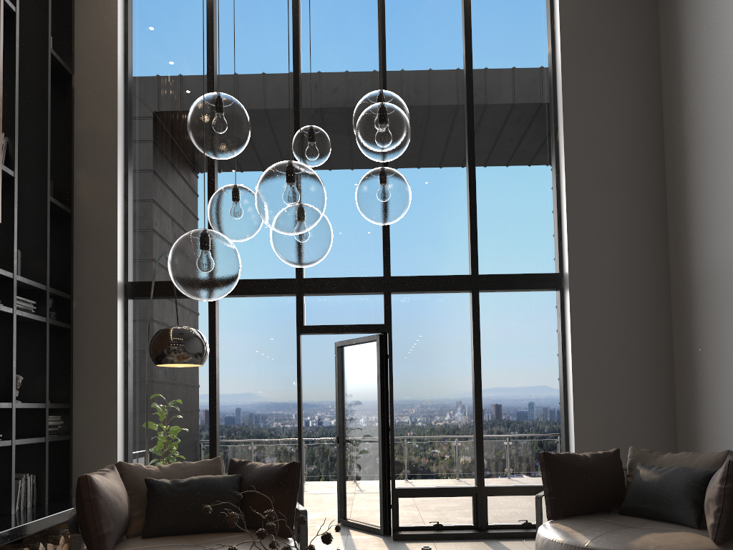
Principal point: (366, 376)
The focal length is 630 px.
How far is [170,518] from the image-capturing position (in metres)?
4.15

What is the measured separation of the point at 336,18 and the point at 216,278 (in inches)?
215

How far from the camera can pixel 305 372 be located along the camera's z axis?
23.8 meters

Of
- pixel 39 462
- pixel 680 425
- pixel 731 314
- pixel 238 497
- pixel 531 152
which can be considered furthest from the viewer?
pixel 531 152

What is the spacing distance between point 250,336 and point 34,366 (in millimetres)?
1917

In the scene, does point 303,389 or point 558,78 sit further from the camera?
point 303,389

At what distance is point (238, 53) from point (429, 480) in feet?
15.4

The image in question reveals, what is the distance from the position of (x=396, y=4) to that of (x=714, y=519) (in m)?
5.60

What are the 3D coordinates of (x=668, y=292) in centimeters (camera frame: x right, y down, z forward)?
(285, -80, 592)

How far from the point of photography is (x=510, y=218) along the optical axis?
6236 mm

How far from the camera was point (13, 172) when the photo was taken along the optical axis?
4985 mm

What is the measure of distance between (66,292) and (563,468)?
15.5 ft

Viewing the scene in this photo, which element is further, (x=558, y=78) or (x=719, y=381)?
(x=558, y=78)

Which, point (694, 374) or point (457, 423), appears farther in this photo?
point (457, 423)

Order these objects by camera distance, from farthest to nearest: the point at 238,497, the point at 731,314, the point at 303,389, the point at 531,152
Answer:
1. the point at 303,389
2. the point at 531,152
3. the point at 731,314
4. the point at 238,497

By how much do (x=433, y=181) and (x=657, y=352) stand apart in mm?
2716

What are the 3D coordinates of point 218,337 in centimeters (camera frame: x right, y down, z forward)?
(-146, -39, 620)

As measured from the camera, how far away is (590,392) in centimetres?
587

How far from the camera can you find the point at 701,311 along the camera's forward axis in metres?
5.38

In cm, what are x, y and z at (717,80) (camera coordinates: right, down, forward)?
(284, -240, 507)

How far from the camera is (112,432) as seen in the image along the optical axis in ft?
19.3

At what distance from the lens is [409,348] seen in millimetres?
6178

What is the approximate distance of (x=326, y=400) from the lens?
23.6 metres
